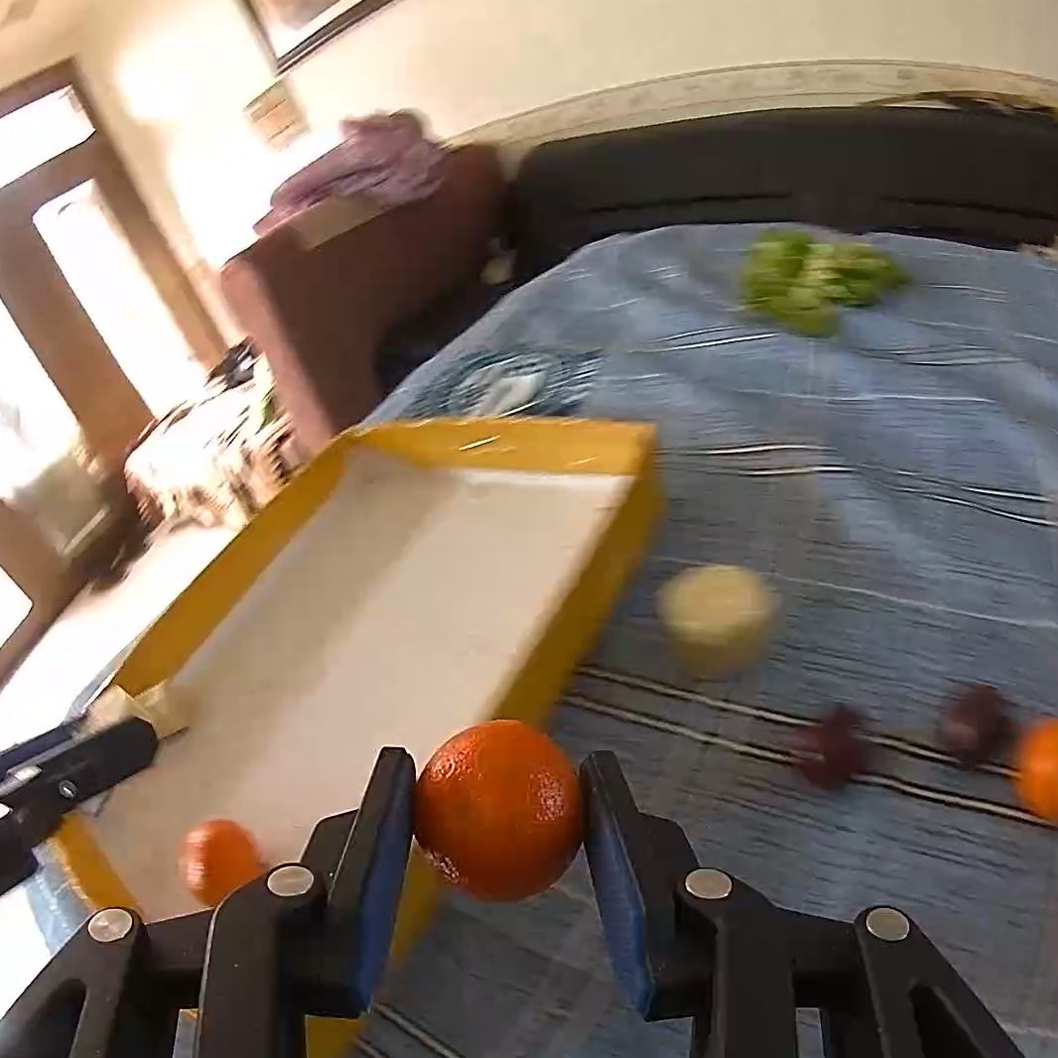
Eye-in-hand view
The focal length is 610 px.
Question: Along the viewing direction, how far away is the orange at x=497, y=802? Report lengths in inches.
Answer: 3.9 in

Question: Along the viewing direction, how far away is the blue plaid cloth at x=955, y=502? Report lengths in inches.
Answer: 8.7 in

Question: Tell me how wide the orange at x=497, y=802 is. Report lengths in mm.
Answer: 30 mm

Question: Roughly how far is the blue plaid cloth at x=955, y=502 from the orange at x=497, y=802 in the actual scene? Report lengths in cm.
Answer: 26.1 cm

